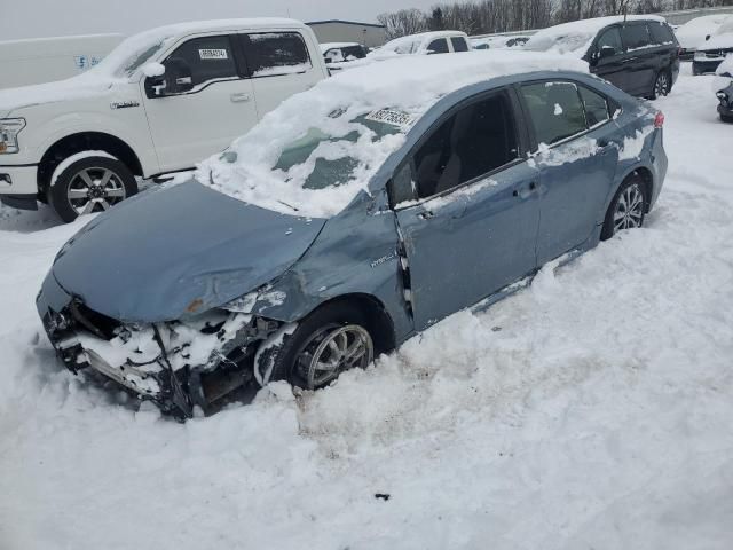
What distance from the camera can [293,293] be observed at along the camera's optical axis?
2.57m

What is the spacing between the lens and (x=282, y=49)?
6.78m

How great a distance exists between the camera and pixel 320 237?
268 cm

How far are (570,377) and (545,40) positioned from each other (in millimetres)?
9957

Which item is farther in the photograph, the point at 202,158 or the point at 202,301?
the point at 202,158

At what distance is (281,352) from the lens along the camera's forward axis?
2643mm

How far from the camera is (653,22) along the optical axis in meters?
10.9

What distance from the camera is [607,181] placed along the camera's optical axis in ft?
13.3

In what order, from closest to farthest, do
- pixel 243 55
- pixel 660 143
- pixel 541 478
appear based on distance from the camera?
1. pixel 541 478
2. pixel 660 143
3. pixel 243 55

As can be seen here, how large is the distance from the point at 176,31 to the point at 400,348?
16.3 ft

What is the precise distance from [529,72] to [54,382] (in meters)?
3.56

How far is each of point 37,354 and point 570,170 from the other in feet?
12.0

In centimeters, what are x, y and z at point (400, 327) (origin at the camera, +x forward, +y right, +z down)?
(304, 19, 30)

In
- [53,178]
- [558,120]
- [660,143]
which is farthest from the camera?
[53,178]

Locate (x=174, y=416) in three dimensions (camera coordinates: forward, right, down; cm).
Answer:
(266, -96, 71)

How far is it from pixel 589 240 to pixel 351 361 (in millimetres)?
2274

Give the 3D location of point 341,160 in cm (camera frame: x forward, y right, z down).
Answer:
(309, -14, -66)

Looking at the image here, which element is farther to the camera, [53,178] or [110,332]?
[53,178]

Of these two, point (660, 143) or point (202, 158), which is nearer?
point (660, 143)

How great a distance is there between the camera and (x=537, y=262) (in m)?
3.76

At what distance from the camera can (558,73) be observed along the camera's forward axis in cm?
384

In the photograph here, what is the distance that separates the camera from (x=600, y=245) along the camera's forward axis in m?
4.30

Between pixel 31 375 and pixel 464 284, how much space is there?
2591 millimetres
